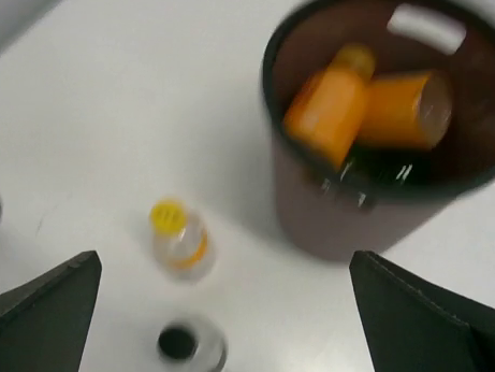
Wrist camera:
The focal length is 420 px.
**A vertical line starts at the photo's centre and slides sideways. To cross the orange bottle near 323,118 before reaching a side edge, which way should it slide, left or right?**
Right.

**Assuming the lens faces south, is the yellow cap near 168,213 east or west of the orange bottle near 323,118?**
East.

